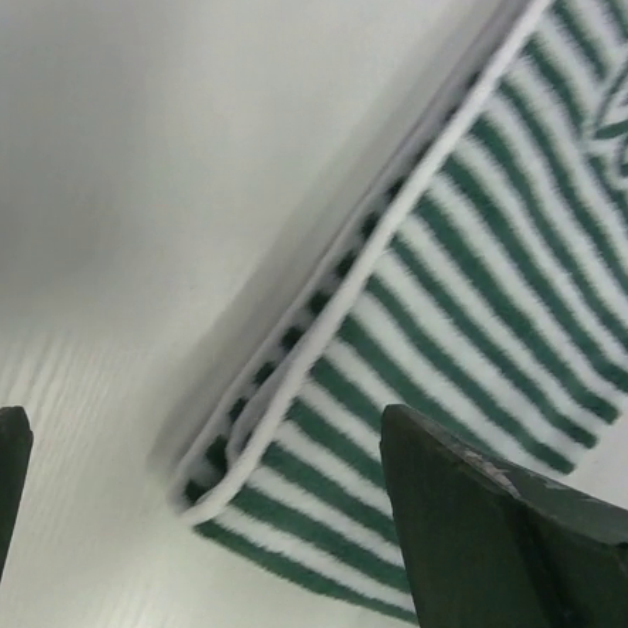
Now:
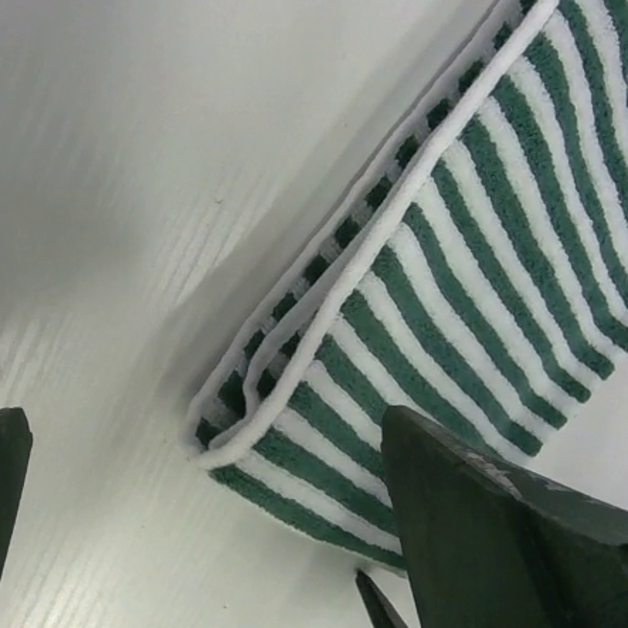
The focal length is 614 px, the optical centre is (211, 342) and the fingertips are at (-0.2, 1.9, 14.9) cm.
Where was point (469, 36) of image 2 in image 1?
[421, 118]
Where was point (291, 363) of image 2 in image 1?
[262, 424]
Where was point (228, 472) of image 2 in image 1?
[210, 527]
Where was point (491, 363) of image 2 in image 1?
[481, 415]
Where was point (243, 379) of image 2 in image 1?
[227, 441]
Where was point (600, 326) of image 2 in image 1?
[598, 373]
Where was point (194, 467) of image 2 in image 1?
[180, 524]
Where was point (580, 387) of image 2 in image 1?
[585, 433]
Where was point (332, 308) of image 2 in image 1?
[300, 371]
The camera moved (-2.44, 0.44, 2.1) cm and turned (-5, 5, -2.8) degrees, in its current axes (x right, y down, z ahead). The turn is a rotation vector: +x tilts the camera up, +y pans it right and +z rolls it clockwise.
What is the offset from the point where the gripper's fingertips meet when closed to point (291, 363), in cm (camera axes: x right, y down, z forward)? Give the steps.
Match in image 1: (262, 424)
Lens distortion: small
With the camera's turn undone = (262, 424) rotated by (5, -5, 2.8) degrees = (205, 371)
Parallax in x = 205 - 291 = -86 px
Pixels from centre = 205 - 211 = -6 px
Depth = (focal length × move right - pixels from centre × move ahead) / parallax = (614 × (-2.44) - (-6) × 2.1) / (-86) = (-1498.16 - (-12.6)) / (-86) = -1485.56 / (-86) = 17.3 cm
Right of the camera = (x - centre x) × depth / focal length = (291 - 211) × 17.3 / 614 = 2.3 cm
Down from the camera = (y - centre y) × depth / focal length = (363 - 342) × 17.3 / 614 = 0.6 cm
Offset = (right, down, depth) - fingertips = (2.3, 0.6, 17.3) - (-0.2, 1.9, 14.9) = (2.5, -1.3, 2.4) cm
Would closing now pinch that exact spot? no
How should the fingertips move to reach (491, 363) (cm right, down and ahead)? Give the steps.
Match in image 1: (481, 415)
Lens distortion: small
With the camera's turn undone = (481, 415) rotated by (5, -5, 2.8) degrees = (415, 371)
Parallax in x = 415 - 491 = -76 px
Pixels from centre = 415 - 211 = 204 px
Depth = (focal length × move right - pixels from centre × move ahead) / parallax = (614 × (-2.44) - 204 × 2.1) / (-76) = (-1498.16 - 428.4) / (-76) = -1926.56 / (-76) = 25.3 cm
Right of the camera = (x - centre x) × depth / focal length = (491 - 211) × 25.3 / 614 = 11.5 cm
Down from the camera = (y - centre y) × depth / focal length = (363 - 342) × 25.3 / 614 = 0.9 cm
Offset = (right, down, depth) - fingertips = (11.5, 0.9, 25.3) - (-0.2, 1.9, 14.9) = (11.7, -1.0, 10.4) cm
Would closing now pinch that exact spot? no
